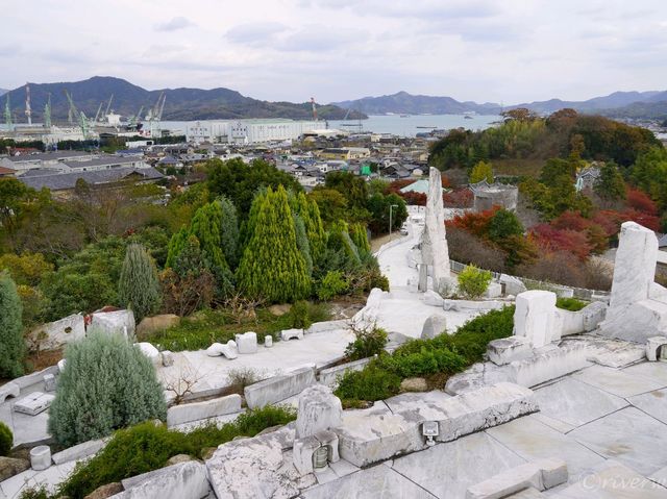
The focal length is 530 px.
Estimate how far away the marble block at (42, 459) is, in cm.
611.3
